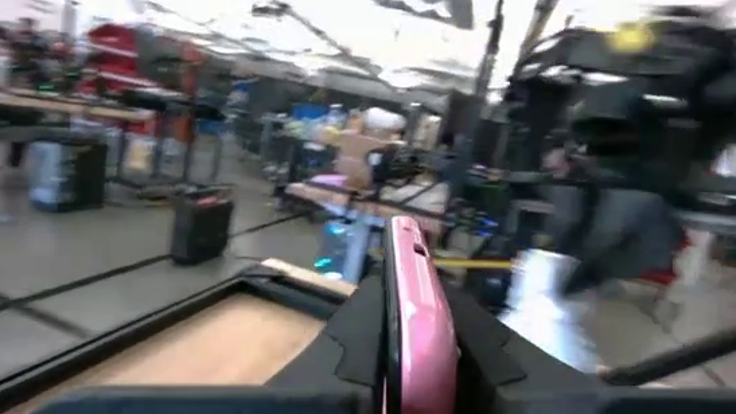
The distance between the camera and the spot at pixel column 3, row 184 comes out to 3.38 m.
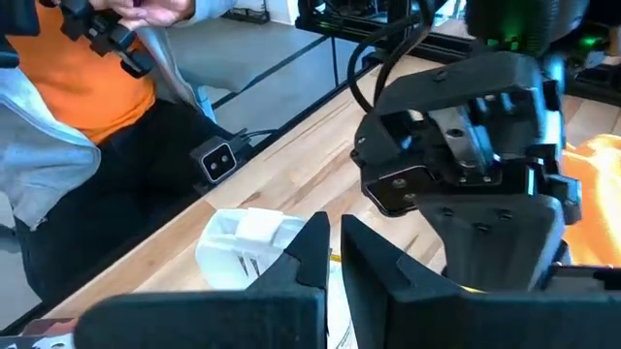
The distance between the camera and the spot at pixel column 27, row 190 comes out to 0.58 m.
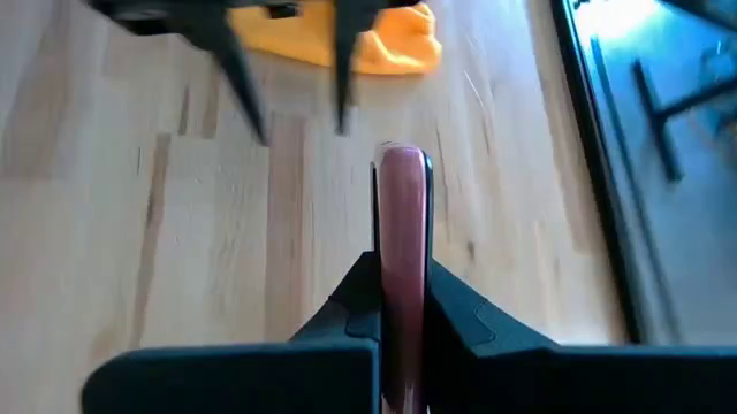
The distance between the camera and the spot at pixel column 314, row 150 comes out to 0.33 m.
